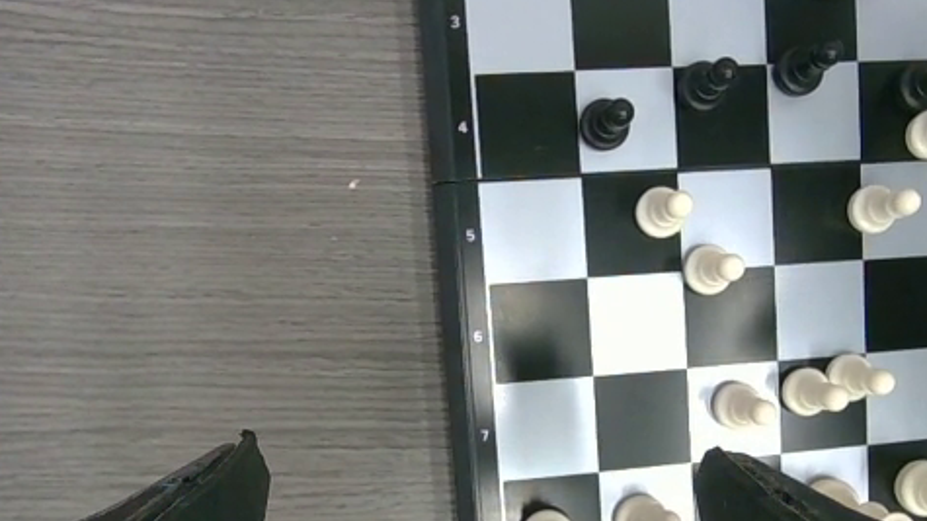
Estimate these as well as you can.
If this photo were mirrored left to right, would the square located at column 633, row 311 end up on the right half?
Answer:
No.
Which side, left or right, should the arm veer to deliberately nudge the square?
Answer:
Right.
